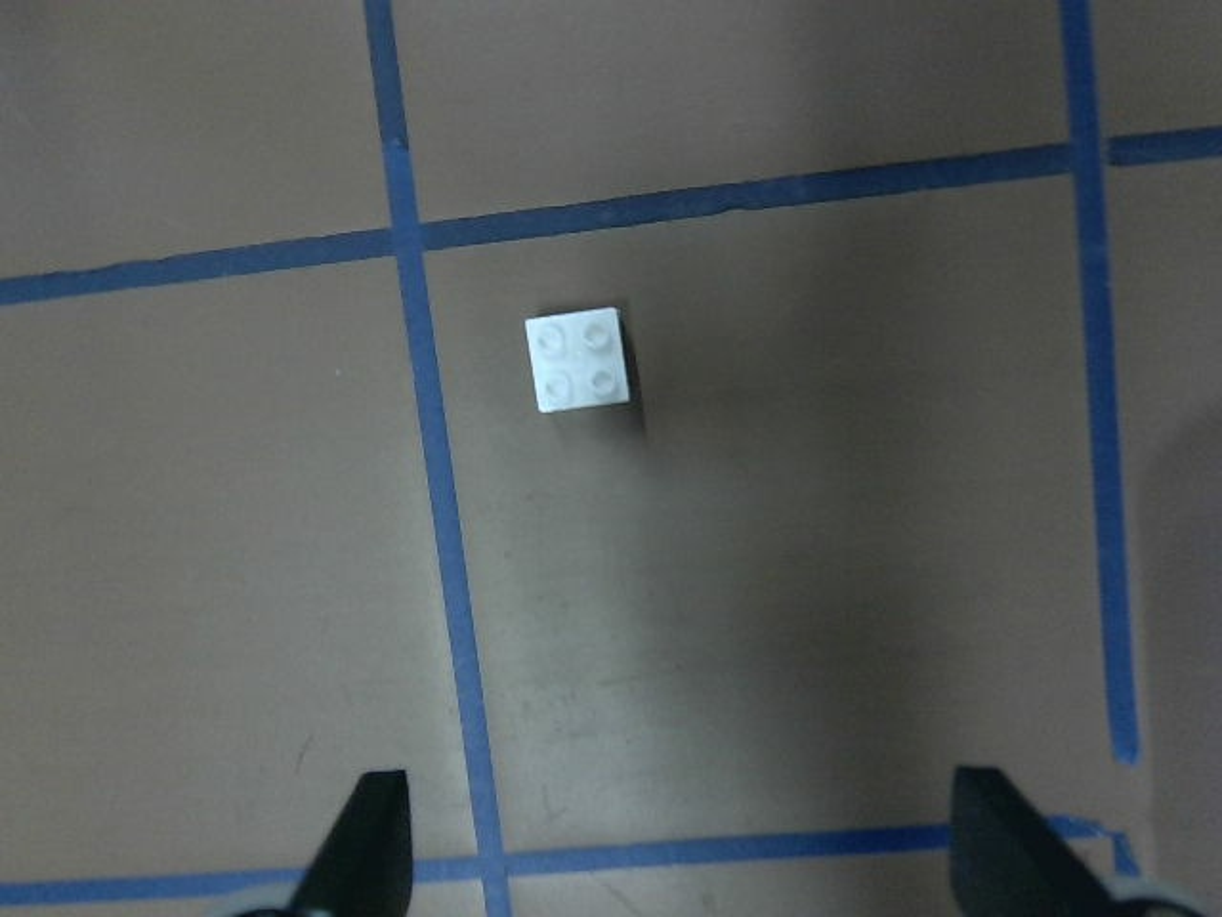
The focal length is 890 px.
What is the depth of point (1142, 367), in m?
0.316
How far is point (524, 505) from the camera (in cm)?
33.9
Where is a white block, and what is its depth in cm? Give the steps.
Position in the image: (579, 367)
Edges: (531, 367), (623, 353)
Apparent span = sqrt((623 - 531)^2 + (367 - 353)^2) = 93 px
Real span: about 3.3 cm
Distance = focal length * real span / apparent span = 890 * 3.3 / 93 = 31.6 cm
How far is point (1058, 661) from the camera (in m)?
0.330
